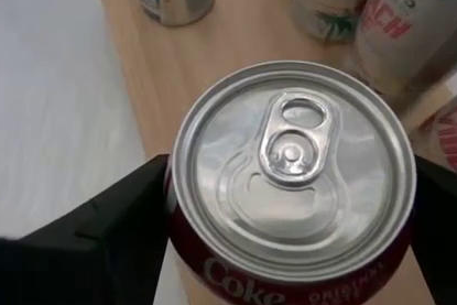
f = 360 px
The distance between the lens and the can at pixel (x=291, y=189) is 7.9 cm.
